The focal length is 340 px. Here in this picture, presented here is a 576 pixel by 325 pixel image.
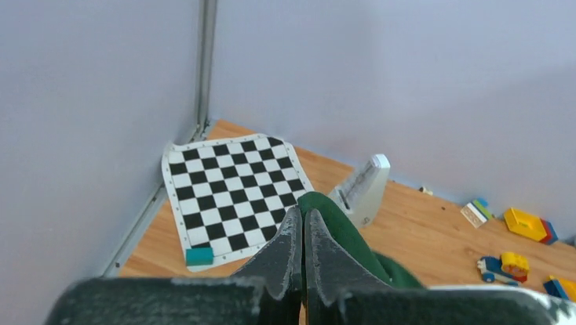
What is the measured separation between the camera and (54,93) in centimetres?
39.7

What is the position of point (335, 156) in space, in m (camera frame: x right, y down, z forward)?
(0.134, -0.017, 0.948)

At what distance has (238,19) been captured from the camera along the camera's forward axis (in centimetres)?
74.8

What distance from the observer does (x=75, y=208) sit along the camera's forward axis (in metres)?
0.51

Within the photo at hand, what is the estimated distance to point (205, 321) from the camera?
3.1cm

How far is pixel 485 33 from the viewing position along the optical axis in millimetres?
646

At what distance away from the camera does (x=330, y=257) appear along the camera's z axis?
8.9 centimetres

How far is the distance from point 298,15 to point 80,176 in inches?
19.81

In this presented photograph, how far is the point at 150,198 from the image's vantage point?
76.0 centimetres

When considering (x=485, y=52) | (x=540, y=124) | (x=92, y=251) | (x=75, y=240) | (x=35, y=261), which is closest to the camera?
(x=35, y=261)

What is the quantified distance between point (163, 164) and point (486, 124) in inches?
29.90

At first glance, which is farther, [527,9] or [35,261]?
[527,9]

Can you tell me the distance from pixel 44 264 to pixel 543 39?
3.032 feet

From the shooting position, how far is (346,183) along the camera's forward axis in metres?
0.76

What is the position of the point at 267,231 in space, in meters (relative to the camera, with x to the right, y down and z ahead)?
(-0.043, 0.152, 0.742)

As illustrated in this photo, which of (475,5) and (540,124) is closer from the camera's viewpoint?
(475,5)

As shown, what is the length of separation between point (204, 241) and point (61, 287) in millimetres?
243

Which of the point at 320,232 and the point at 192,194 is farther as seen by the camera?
the point at 192,194

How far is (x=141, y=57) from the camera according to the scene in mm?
558

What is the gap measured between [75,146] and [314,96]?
20.74 inches

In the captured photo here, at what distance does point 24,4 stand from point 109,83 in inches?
6.74

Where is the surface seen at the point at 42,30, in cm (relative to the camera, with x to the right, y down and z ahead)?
(-24.3, -13.2, 35.3)

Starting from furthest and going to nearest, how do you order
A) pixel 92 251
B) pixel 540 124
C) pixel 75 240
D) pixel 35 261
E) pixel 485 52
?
pixel 540 124
pixel 485 52
pixel 92 251
pixel 75 240
pixel 35 261
